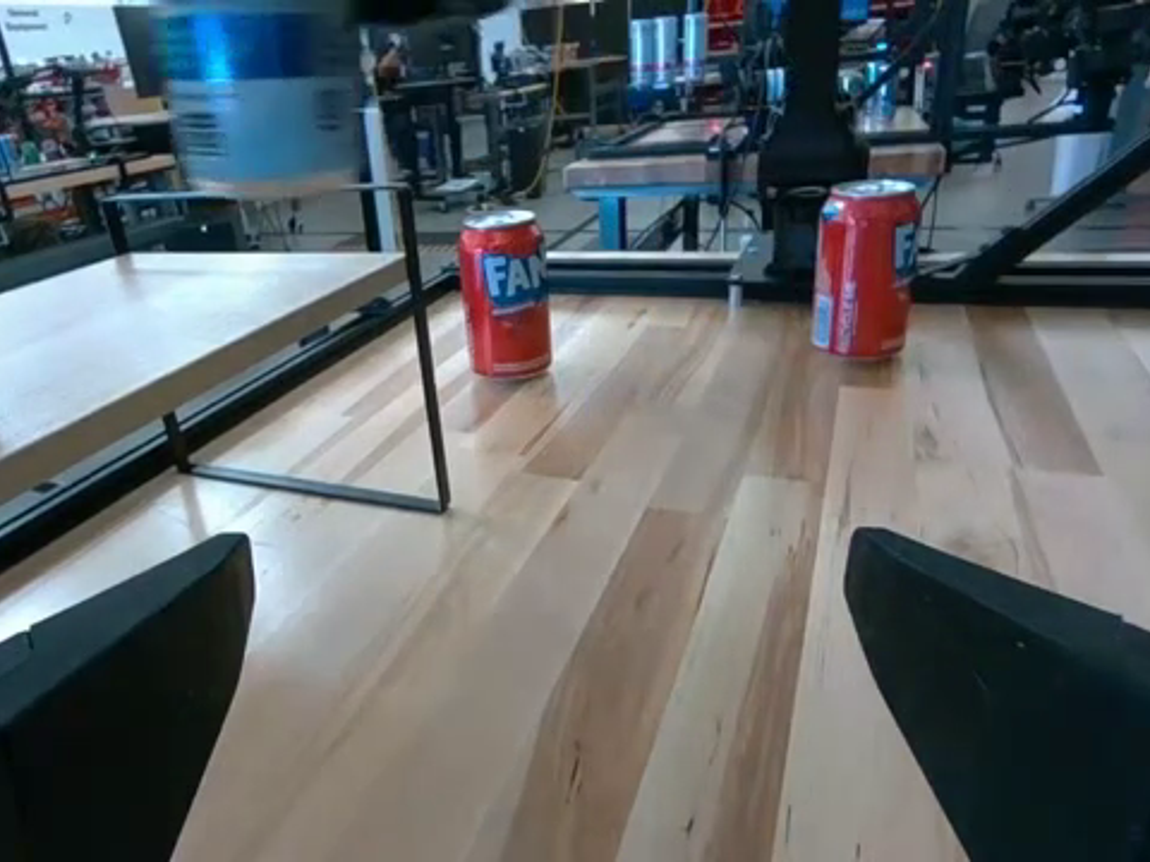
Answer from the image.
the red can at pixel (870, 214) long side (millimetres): 124
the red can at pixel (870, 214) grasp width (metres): 0.064
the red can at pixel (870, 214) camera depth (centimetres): 53.0
